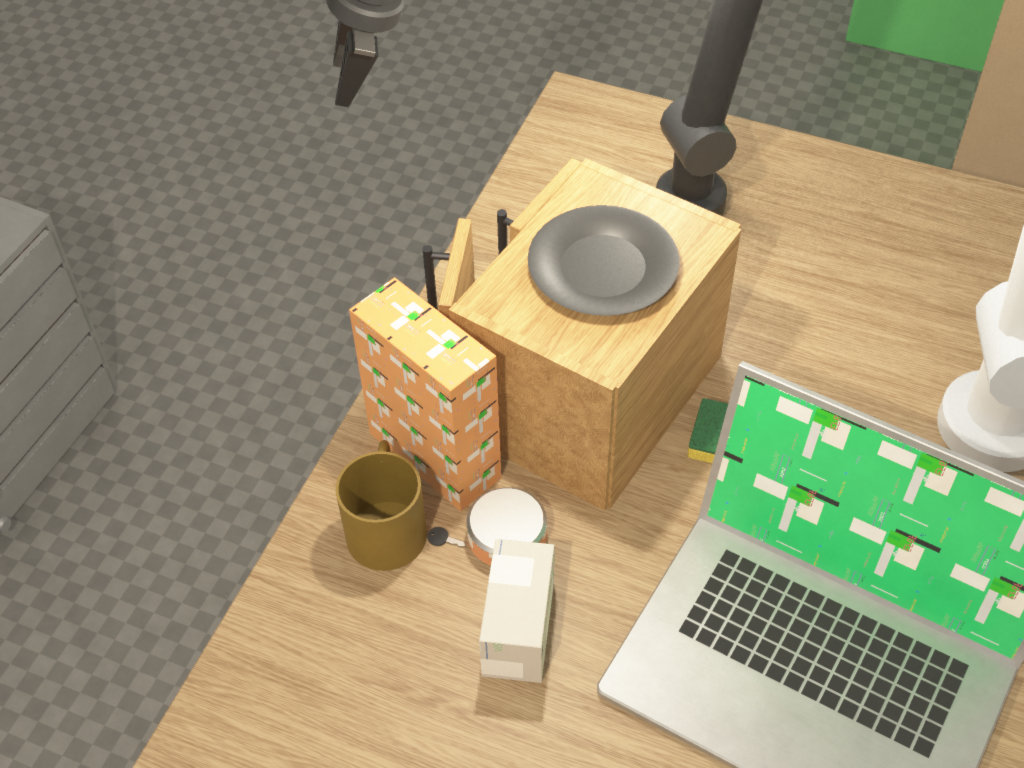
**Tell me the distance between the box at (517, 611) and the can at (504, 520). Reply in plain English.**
From the box at (517, 611) to the can at (504, 520) it is 14cm.

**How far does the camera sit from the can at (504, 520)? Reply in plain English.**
The z-distance from the camera to the can at (504, 520) is 144cm.

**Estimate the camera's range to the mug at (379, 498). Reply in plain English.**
Seen from the camera, the mug at (379, 498) lies at a depth of 149cm.

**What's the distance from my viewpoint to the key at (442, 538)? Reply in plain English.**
The distance between the lens and the key at (442, 538) is 146cm.

